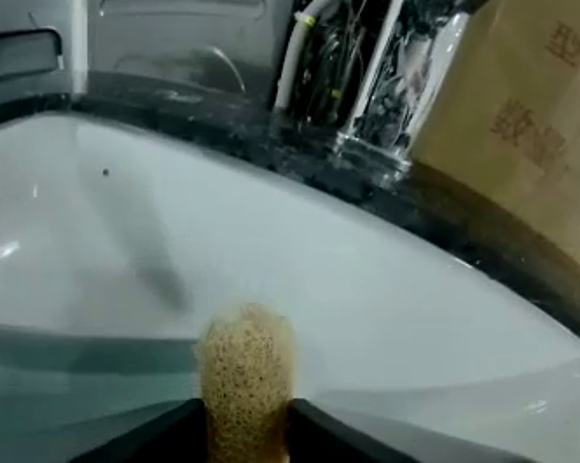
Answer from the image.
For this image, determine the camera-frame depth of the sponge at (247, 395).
8.5 cm.
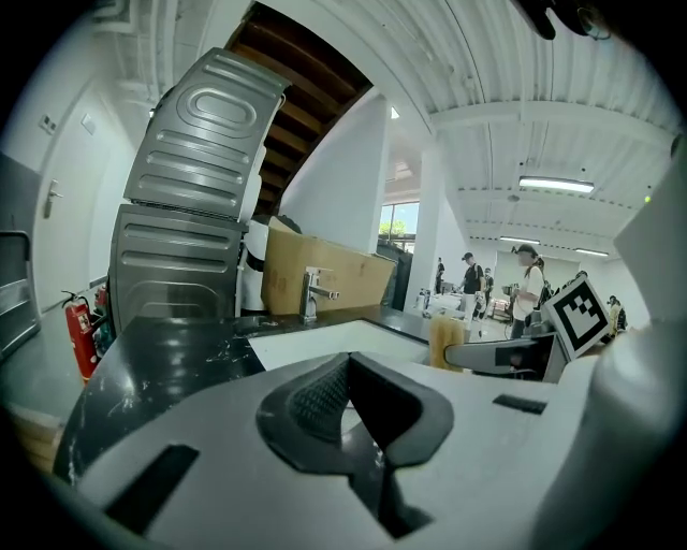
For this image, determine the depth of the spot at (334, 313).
63.9 cm.
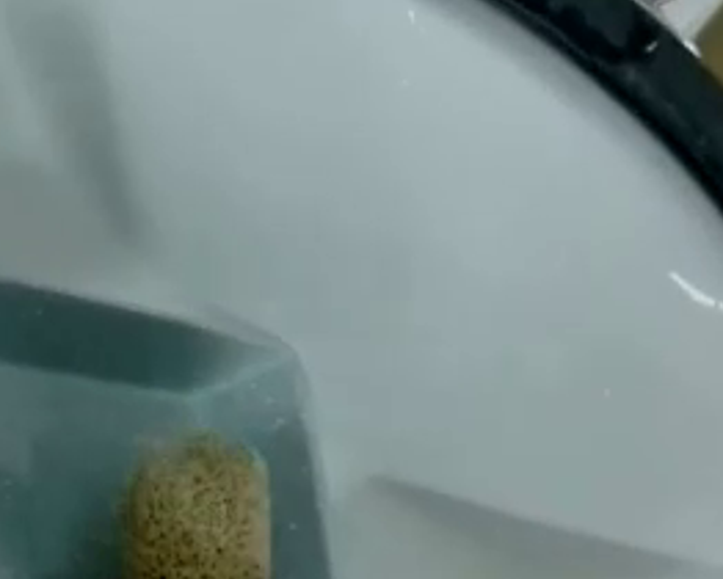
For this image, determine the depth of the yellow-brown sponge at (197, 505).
8.3 cm.
